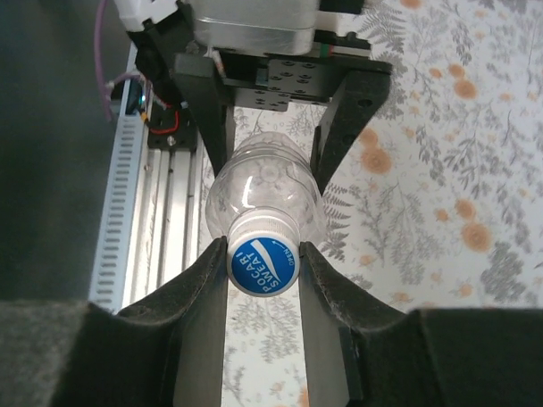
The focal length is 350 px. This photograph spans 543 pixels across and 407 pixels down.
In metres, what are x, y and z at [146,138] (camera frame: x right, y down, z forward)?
(-0.183, -0.095, 0.514)

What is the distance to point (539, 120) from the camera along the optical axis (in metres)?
0.57

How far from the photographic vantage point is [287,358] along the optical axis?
0.163 ft

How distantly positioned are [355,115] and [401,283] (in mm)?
330

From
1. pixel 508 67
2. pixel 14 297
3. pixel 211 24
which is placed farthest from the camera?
pixel 508 67

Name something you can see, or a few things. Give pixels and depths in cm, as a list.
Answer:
- white-sided cap [263,262]: 11.5 cm
- bottle [263,181]: 18.4 cm

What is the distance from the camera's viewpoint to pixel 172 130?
0.51 metres

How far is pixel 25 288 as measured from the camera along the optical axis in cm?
42.5

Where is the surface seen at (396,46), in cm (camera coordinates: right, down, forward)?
(21.9, -27.6, 61.5)

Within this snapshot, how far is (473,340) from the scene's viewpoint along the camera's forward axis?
33 millimetres

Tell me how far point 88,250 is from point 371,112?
40.5cm

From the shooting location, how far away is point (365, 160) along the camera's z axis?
52.2 cm

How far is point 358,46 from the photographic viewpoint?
0.17m

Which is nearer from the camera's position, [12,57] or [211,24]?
[211,24]

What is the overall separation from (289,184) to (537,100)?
2.013 ft

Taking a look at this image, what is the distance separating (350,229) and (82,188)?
0.37m

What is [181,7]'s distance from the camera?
16.12 inches

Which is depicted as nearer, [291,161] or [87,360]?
[87,360]
